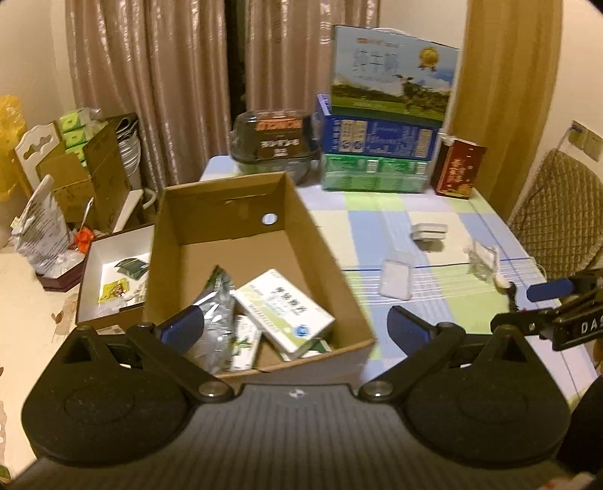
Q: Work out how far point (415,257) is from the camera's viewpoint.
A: 50 centimetres
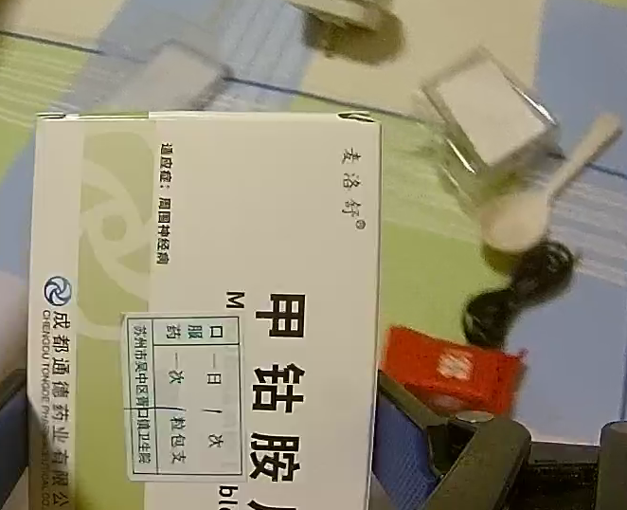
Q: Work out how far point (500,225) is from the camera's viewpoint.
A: 38 centimetres
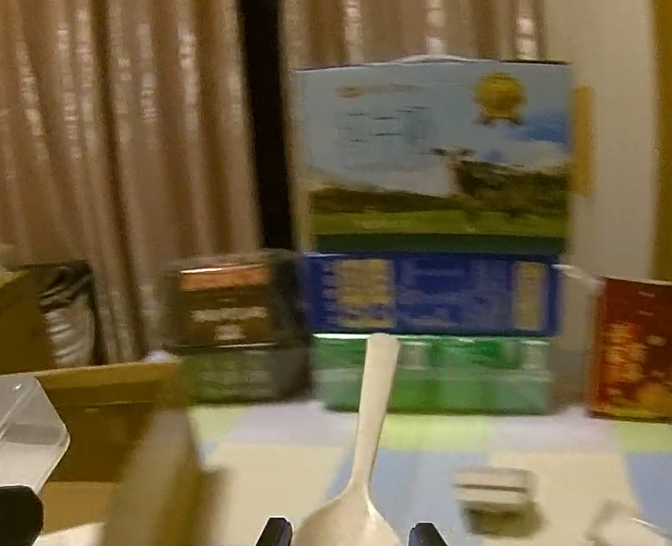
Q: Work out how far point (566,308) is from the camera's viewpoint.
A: 63 centimetres
